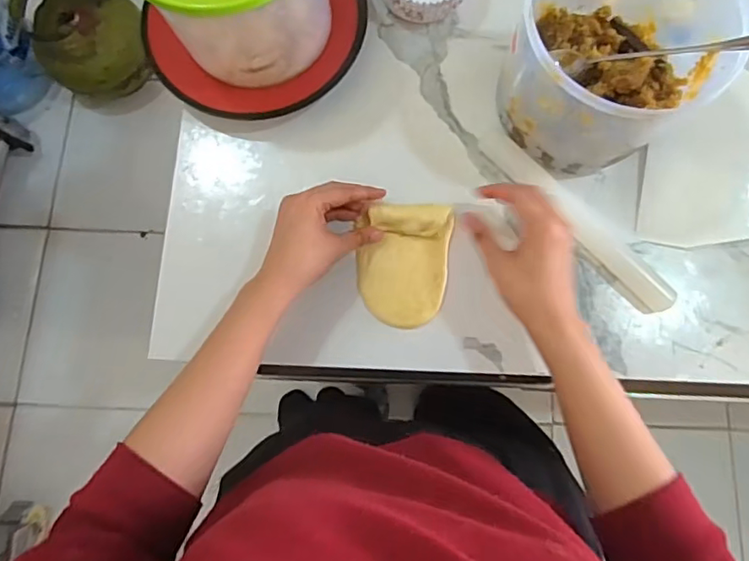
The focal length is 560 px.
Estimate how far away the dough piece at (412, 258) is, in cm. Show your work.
Opposite edges: (405, 204), (405, 330)
True size ≈ 11.3 cm
Apparent size = 330 − 204 = 126 px
Depth = focal length × true size / apparent size = 560 × 11.3 / 126 = 50.2 cm
